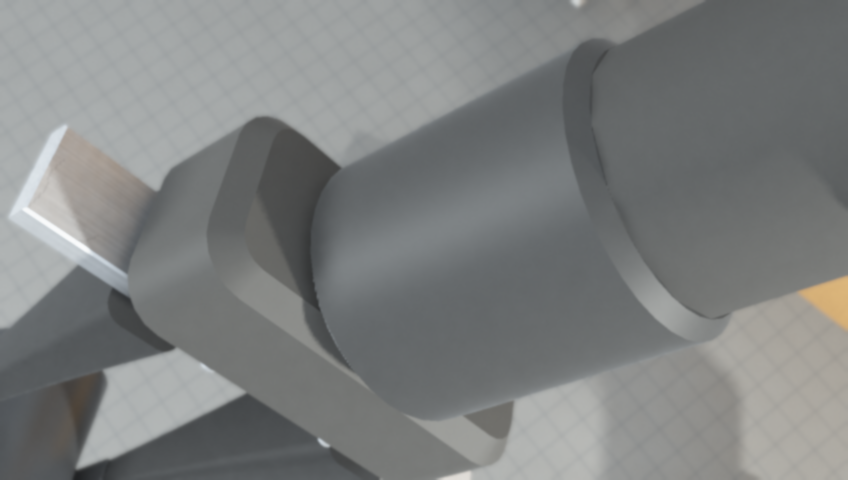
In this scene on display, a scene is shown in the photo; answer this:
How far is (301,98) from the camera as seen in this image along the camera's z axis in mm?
734

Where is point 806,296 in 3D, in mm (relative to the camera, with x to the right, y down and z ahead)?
(247, 36, 685)

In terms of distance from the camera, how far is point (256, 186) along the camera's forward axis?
0.195m

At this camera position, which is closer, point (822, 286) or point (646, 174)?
point (646, 174)

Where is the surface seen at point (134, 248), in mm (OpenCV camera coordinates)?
(-58, 2, 211)

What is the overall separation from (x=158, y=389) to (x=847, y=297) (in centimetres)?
43.1

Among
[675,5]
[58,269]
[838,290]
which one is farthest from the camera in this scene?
[675,5]

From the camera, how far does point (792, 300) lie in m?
0.687

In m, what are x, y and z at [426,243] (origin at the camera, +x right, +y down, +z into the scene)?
(0.000, 0.001, 0.178)

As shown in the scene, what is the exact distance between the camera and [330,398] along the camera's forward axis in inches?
8.33

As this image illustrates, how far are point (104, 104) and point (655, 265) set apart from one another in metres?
0.634

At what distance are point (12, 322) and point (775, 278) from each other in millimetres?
618

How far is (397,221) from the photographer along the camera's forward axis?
182mm

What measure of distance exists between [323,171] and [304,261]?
22mm

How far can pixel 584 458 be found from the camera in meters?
0.657

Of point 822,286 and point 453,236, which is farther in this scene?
point 822,286

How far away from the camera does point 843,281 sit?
635 mm

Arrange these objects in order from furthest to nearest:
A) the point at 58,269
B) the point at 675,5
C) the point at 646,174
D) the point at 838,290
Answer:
the point at 675,5 > the point at 58,269 > the point at 838,290 > the point at 646,174

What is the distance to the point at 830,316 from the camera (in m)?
0.682

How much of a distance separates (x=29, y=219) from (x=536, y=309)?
9.7 centimetres

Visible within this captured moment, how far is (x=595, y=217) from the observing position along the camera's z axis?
0.159 m

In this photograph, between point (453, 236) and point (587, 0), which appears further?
point (587, 0)
